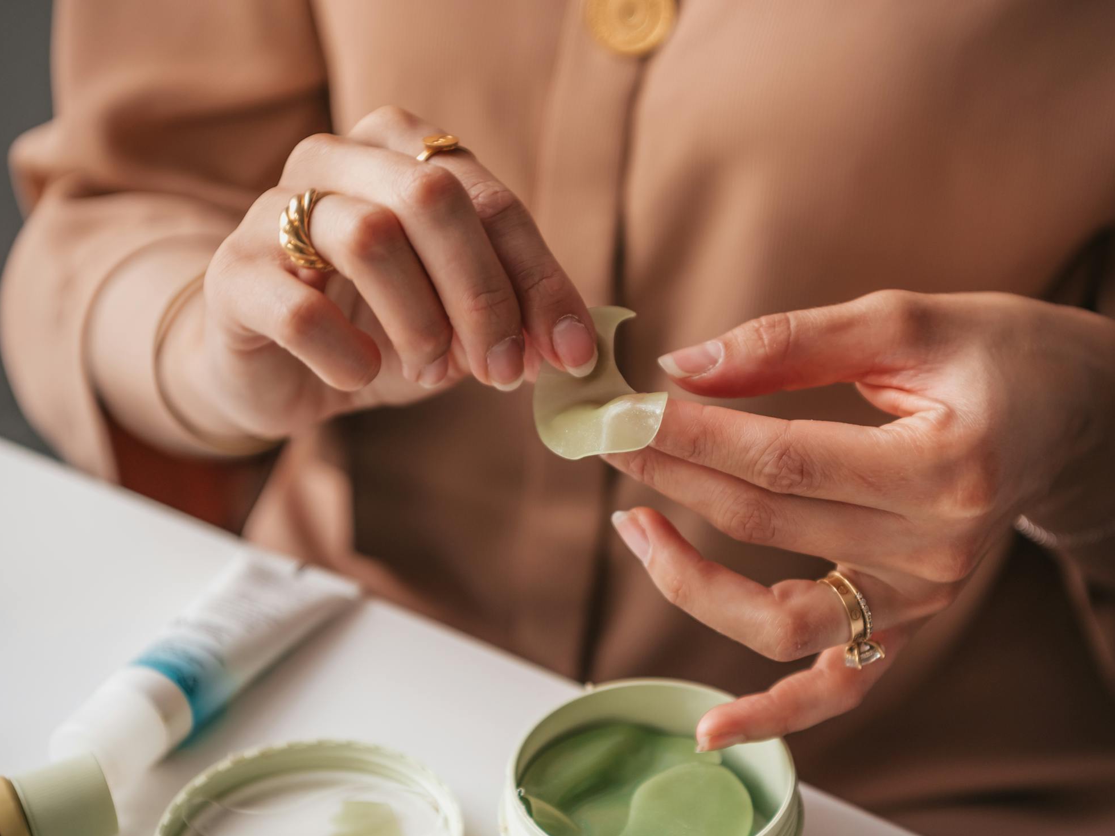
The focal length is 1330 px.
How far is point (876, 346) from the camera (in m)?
0.27
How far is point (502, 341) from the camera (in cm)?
27.2
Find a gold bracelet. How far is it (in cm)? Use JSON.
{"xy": [167, 402], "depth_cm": 39.3}
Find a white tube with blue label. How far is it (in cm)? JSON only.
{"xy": [200, 663], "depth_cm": 33.1}
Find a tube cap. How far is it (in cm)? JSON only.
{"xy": [123, 725], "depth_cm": 31.0}
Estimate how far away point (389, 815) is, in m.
0.30
